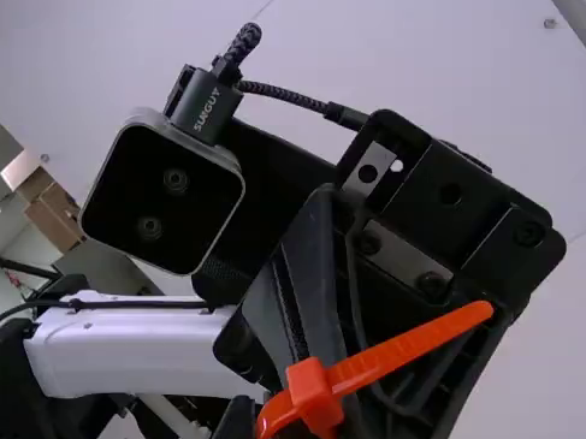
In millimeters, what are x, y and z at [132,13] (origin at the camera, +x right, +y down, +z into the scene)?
(-252, -323, 741)

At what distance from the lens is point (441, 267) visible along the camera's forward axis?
0.437ft

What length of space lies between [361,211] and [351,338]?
0.046 meters

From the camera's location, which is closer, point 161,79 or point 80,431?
point 80,431

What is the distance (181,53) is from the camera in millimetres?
753

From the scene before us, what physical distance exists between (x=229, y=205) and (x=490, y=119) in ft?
2.332

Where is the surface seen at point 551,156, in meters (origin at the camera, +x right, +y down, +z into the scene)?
(0.406, -0.097, 0.772)

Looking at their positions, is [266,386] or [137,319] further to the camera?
[137,319]

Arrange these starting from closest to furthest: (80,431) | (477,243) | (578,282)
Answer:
1. (477,243)
2. (80,431)
3. (578,282)

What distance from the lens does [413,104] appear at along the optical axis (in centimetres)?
76.1

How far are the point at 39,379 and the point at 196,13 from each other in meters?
0.616

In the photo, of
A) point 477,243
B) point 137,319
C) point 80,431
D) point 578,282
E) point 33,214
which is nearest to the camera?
point 477,243

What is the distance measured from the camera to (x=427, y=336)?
9.3cm

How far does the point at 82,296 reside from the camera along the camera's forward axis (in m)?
0.321

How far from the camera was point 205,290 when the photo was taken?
0.802 feet

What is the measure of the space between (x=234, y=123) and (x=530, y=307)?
0.705 metres

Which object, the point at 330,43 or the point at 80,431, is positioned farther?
the point at 330,43

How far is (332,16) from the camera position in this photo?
0.735 meters

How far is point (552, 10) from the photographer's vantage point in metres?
0.726

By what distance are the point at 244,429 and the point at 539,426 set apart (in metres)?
0.599

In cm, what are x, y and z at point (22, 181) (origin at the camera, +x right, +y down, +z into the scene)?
(-162.9, -23.4, 274.2)

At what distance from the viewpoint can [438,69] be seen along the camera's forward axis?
29.48 inches

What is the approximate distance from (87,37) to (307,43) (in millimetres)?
353
